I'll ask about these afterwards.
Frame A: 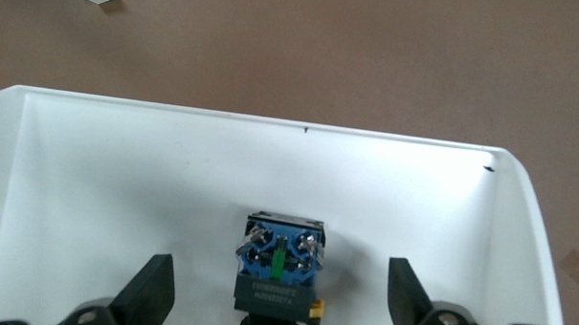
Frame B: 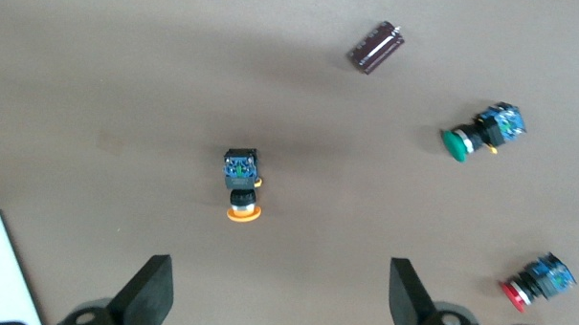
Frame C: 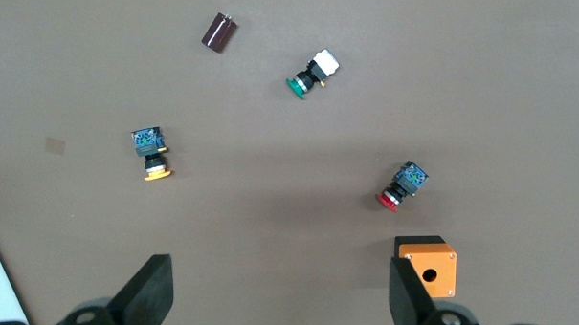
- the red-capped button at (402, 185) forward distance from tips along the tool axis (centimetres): 39
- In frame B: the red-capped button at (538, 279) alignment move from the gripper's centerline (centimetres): right: 30; down: 16
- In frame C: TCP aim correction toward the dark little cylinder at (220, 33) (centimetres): left: 11; up: 16
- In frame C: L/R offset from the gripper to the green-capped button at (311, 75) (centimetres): right: 2
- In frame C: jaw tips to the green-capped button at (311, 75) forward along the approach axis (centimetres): 39
